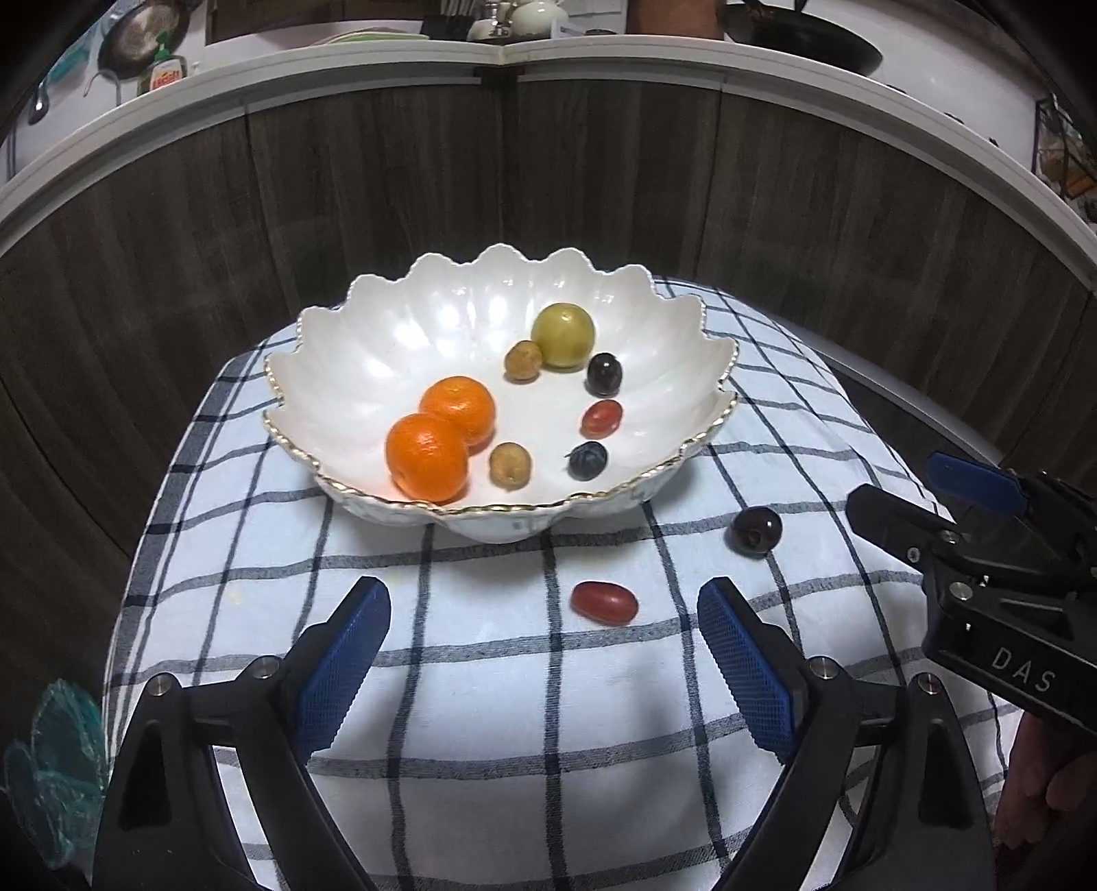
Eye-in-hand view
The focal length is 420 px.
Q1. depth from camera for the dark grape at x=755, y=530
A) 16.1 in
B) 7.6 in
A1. B

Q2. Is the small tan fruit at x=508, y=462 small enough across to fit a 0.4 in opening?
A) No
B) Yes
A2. A

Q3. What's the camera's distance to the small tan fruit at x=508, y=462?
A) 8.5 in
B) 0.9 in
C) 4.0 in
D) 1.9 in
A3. A

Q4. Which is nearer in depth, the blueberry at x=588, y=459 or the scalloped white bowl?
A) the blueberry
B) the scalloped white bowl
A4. A

